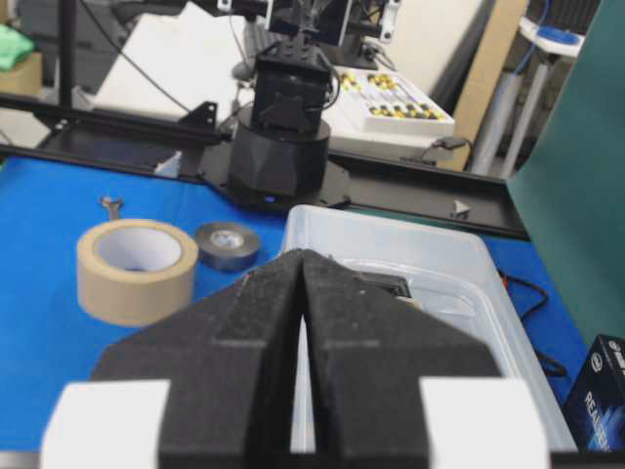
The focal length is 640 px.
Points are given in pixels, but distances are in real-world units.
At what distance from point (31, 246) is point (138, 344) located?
23.88 inches

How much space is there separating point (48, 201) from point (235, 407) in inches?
27.77

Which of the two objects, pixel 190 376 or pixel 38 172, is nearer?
pixel 190 376

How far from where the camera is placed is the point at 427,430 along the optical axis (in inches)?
3.04

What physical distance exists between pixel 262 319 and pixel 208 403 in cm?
2.5

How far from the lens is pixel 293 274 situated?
5.15 inches

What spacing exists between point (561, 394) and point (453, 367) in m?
0.574

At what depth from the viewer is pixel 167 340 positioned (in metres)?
0.091

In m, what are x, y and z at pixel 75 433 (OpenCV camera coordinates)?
(-0.025, 0.021, 0.069)

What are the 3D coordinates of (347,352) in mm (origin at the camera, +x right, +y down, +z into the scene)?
(5, 15, 88)

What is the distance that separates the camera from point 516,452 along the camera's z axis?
0.070 metres

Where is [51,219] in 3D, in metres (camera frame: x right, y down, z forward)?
(-0.279, -0.026, 0.689)

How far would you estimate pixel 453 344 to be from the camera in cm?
8.9

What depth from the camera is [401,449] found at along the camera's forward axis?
0.241 feet

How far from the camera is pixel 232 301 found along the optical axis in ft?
0.359

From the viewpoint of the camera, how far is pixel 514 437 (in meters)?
0.072

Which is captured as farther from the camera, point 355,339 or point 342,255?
point 342,255

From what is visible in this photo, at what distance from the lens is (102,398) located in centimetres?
7.5

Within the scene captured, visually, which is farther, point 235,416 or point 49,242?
point 49,242
